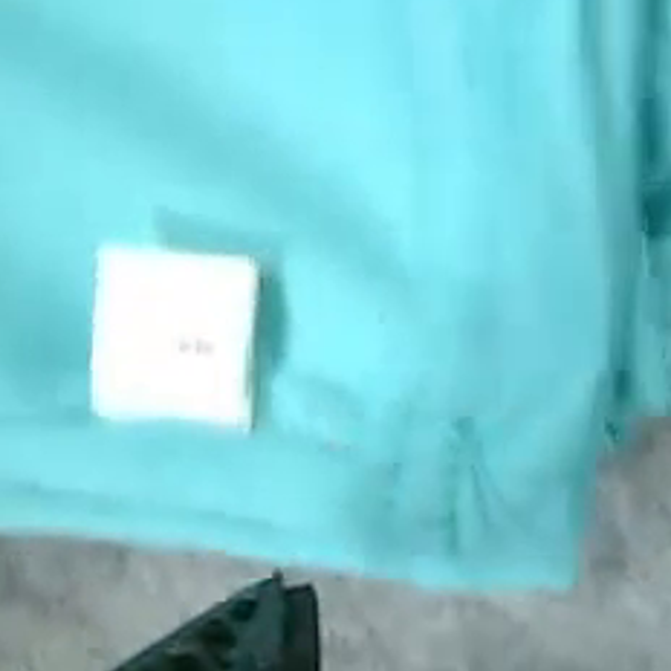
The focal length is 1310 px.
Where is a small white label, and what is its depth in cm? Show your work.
Pixel: (174, 310)
Edge pixels: (168, 422), (179, 251)
Span in the image = sqrt((179 - 168)^2 + (422 - 251)^2) = 171 px
Real span: about 1.9 cm
Depth = focal length * real span / span in the image = 1310 * 1.9 / 171 = 14.6 cm
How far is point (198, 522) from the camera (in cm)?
15.6
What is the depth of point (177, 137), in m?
0.136
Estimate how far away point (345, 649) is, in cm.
16.9
